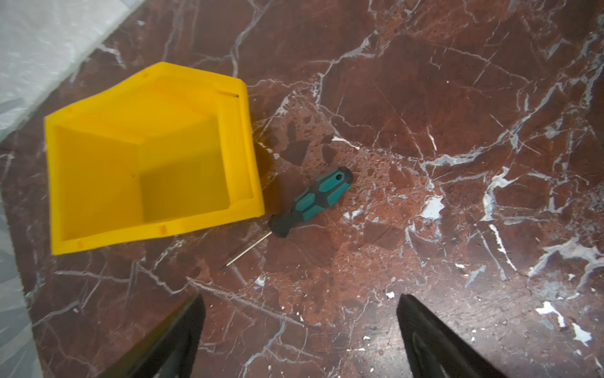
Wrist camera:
Sideways, where's the yellow bin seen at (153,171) compared to the fingertips in cm? Count right as positive.
=> -17.7
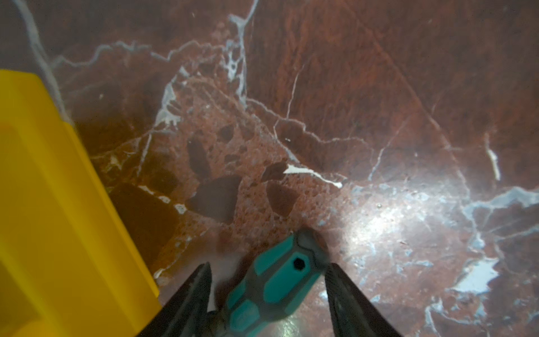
Sideways, where's the yellow bin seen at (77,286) compared to the fingertips in cm? Count right as positive.
=> -7.0
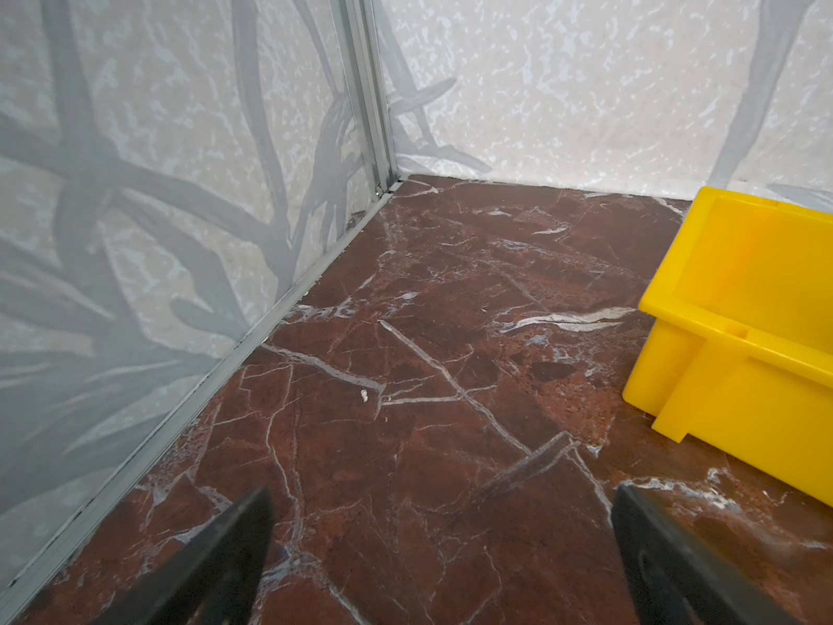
Sideways, where's the yellow bin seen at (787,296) compared to the fingertips in cm? Positive means right.
=> +20.7
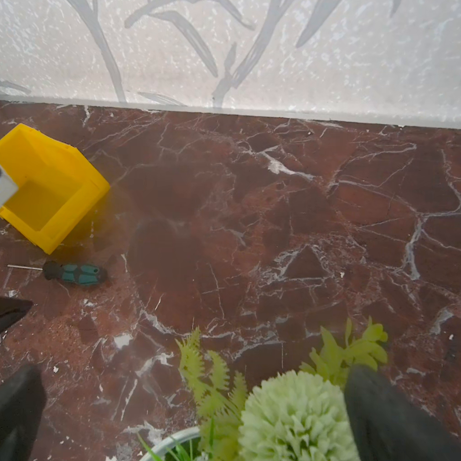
Sideways, where's the screwdriver compared to the fingertips in cm? Count right as positive.
=> -13.2
